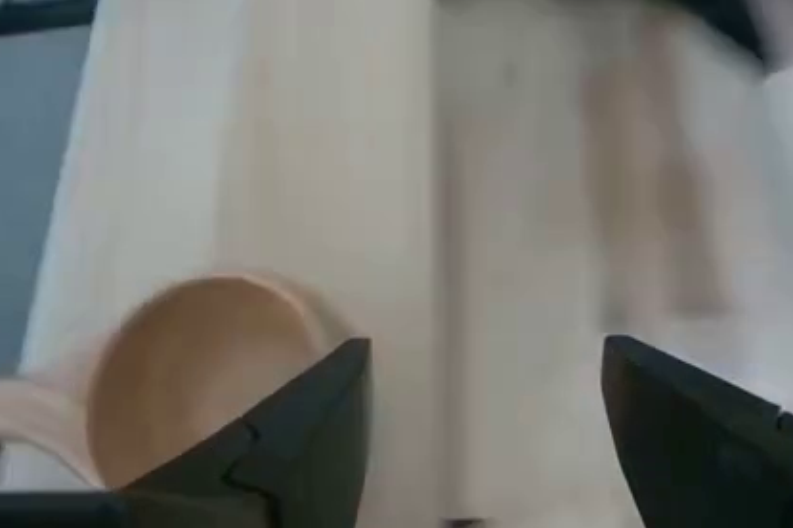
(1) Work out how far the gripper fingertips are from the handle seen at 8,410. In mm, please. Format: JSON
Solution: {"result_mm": 188}
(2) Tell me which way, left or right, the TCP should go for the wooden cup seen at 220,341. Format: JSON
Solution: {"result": "left"}
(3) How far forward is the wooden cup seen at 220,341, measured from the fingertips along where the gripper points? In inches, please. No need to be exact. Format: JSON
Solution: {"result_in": 5}
